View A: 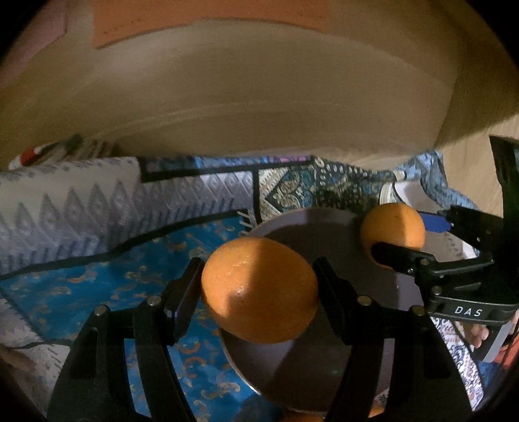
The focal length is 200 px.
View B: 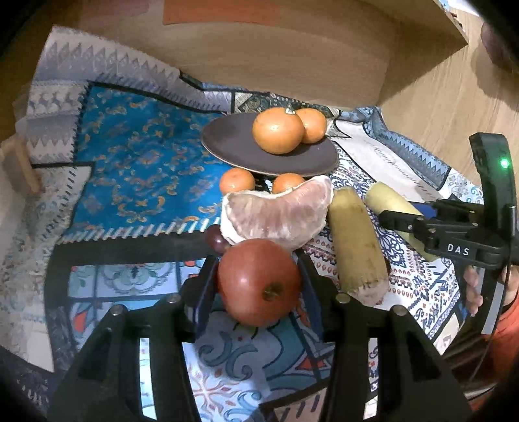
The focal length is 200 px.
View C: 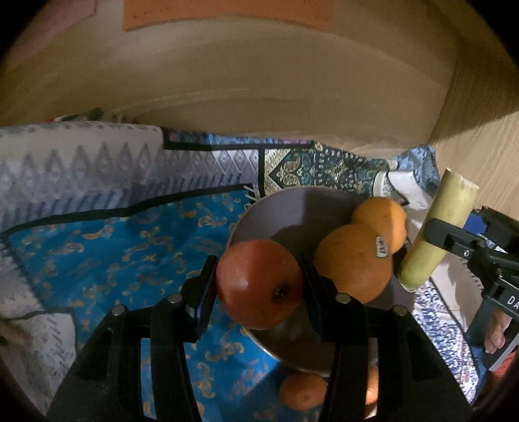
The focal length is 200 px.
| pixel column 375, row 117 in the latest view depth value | 24.3cm |
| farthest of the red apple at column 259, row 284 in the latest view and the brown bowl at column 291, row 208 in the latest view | the brown bowl |
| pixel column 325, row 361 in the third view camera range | 11.0cm |
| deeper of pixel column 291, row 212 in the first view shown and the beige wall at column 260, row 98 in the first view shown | pixel column 291, row 212 in the first view shown |
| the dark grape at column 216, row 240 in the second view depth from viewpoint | 14.4cm |
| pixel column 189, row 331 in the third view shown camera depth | 6.4cm |
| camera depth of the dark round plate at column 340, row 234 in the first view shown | 19.5cm |
